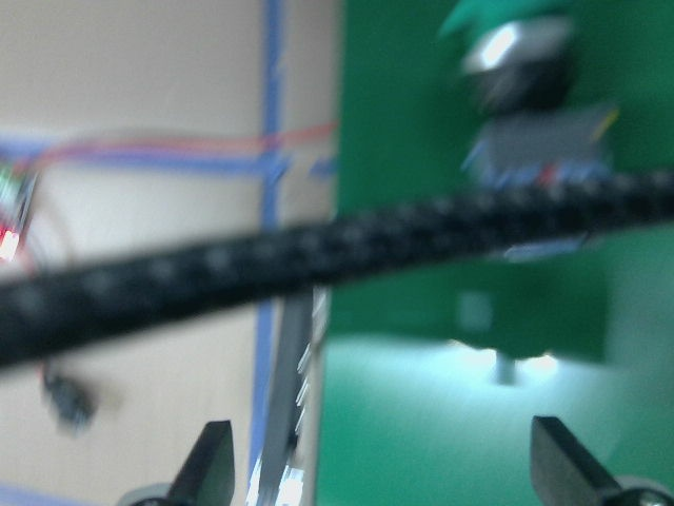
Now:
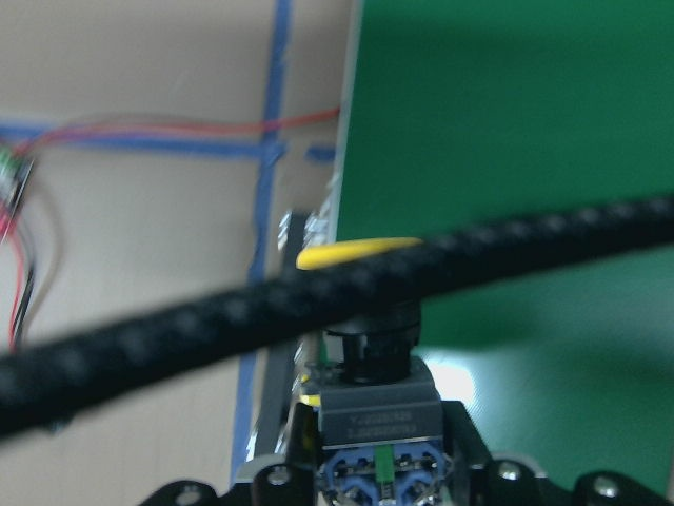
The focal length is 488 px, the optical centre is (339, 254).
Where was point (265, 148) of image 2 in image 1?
[267, 164]
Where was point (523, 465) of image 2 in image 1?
on the gripper
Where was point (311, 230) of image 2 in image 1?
hidden
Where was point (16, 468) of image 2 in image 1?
[47, 469]
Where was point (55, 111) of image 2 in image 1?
[52, 126]
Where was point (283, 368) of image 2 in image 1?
[281, 414]
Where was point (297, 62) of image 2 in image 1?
[297, 69]
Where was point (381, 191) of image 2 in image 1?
hidden
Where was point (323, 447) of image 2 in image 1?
moved
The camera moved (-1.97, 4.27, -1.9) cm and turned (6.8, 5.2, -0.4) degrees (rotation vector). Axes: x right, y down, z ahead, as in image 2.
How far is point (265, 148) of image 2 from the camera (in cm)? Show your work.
Match in image 1: (267, 164)
Lens distortion: small
Corrected for the turn = (267, 164) rotated by (-6.8, -5.2, 0.4) degrees = (223, 221)
Parallax in y = 221 - 148 = 73 px
Pixels from centre = 221 - 254 = -33 px
Depth = (focal length × move down - pixels from centre × move ahead) / parallax = (488 × 4.27 - (-33) × (-1.9)) / 73 = (2083.76 - 62.7) / 73 = 2021.06 / 73 = 27.7 cm
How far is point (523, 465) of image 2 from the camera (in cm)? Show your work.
Match in image 1: it moves with the camera, so can't triangulate
Depth by eye ≈ 11.4 cm
